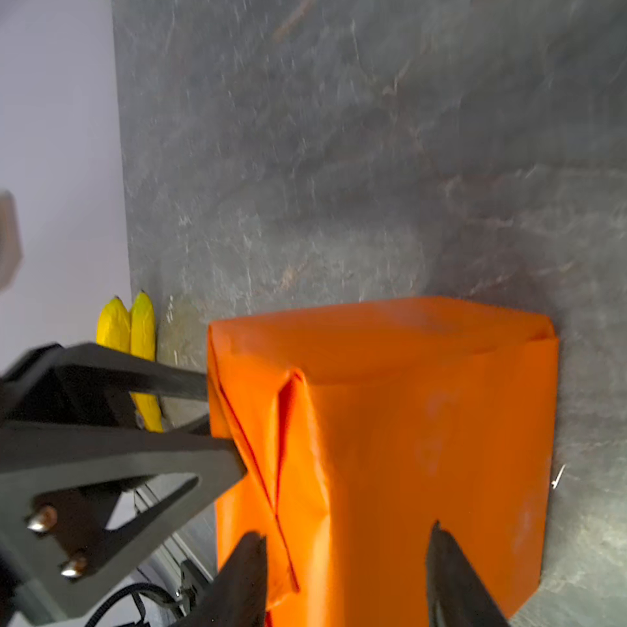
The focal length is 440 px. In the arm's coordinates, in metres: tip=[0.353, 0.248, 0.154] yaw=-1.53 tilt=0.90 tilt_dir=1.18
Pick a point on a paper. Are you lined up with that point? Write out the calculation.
Paper: at (417, 445)
Spot straight below the gripper: (589, 398)
Error right in the picture: about -0.016 m
Error up in the picture: about 0.005 m (measured in the arm's xy plane; from this camera angle, the point appears below the landing spot)
Picture right, in the arm's axes = (cos(yaw), sin(yaw)) = (cos(-1.53), sin(-1.53)) = (0.041, -0.999)
Picture up, in the arm's axes = (-sin(yaw), cos(yaw)) = (0.999, 0.041)
Move = error right * picture right + error up * picture up = -0.016 * (0.041, -0.999) + 0.005 * (0.999, 0.041) = (0.004, 0.016) m
Target = tip + move = (0.353, 0.248) + (0.004, 0.016) = (0.357, 0.264) m
Length of the move = sqrt(0.004^2 + 0.016^2) = 0.016 m
Lined up (within 0.02 m)? 0.016 < 0.02, so yes
